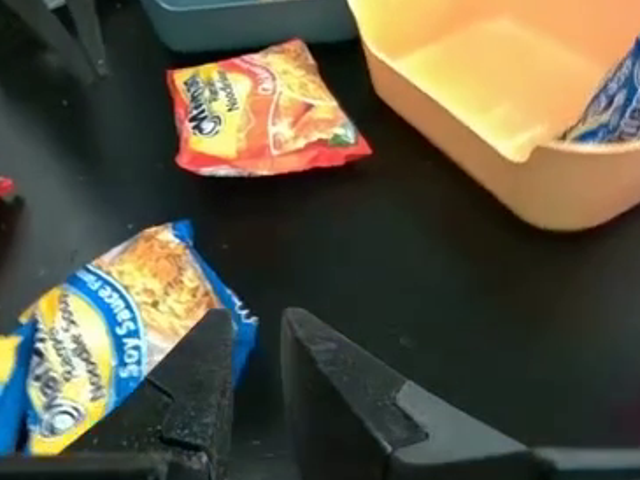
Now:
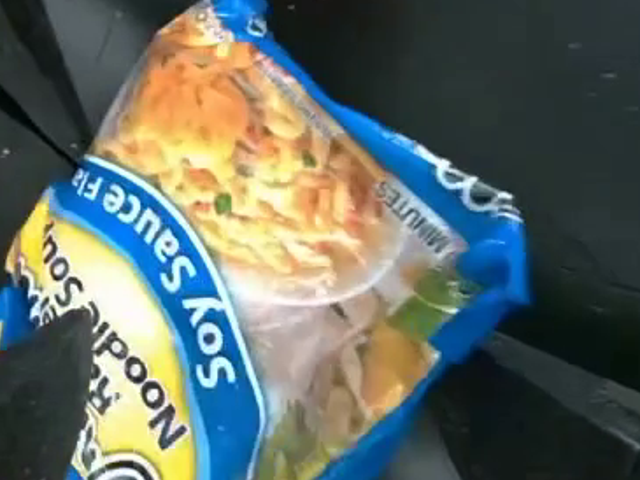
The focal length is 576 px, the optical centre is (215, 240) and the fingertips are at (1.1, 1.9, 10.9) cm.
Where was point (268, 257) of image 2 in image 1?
[165, 327]
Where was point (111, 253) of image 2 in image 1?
[95, 313]
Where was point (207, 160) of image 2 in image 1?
[153, 286]
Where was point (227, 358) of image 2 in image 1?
[136, 365]
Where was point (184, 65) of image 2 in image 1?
[154, 245]
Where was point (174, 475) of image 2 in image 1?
[93, 414]
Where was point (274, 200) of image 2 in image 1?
[175, 307]
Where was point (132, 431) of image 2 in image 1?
[78, 392]
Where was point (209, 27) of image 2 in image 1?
[168, 235]
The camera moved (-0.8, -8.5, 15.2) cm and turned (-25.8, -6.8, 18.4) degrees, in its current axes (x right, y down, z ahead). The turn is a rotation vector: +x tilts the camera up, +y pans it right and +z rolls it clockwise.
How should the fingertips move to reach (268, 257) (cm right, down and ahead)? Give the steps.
Match in image 1: (165, 327)
Lens distortion: small
Without the rotation = (165, 327) rotated by (25.8, 6.8, -18.4) degrees = (221, 67)
Parallax in y = 67 − 257 = -190 px
Pixels from centre = 67 − 240 = -173 px
Depth = (focal length × move down − pixels from centre × move ahead) / parallax = (576 × (-8.5) − (-173) × 15.2) / (-190) = (-4896 − (-2629.6)) / (-190) = -2266.4 / (-190) = 11.9 cm
Right of the camera = (x − centre x) × depth / focal length = (268 − 215) × 11.9 / 576 = 1.1 cm
Down from the camera = (y − centre y) × depth / focal length = (257 − 240) × 11.9 / 576 = 0.4 cm
Offset = (right, down, depth) − fingertips = (1.1, 0.4, 11.9) − (1.1, 1.9, 10.9) = (0.0, -1.5, 1.0) cm
If I closed now, would that point be between the fingertips? maybe
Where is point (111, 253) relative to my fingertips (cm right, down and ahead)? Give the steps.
Match in image 1: (95, 313)
Lens distortion: small
Without the rotation = (95, 313) rotated by (25.8, 6.8, -18.4) degrees = (149, 77)
Parallax in y = 77 − 253 = -176 px
Pixels from centre = 77 − 240 = -163 px
Depth = (focal length × move down − pixels from centre × move ahead) / parallax = (576 × (-8.5) − (-163) × 15.2) / (-176) = (-4896 − (-2477.6)) / (-176) = -2418.4 / (-176) = 13.7 cm
Right of the camera = (x − centre x) × depth / focal length = (111 − 215) × 13.7 / 576 = -2.5 cm
Down from the camera = (y − centre y) × depth / focal length = (253 − 240) × 13.7 / 576 = 0.3 cm
Offset = (right, down, depth) − fingertips = (-2.5, 0.3, 13.7) − (1.1, 1.9, 10.9) = (-3.6, -1.6, 2.8) cm
If I closed now, would that point be between the fingertips? no
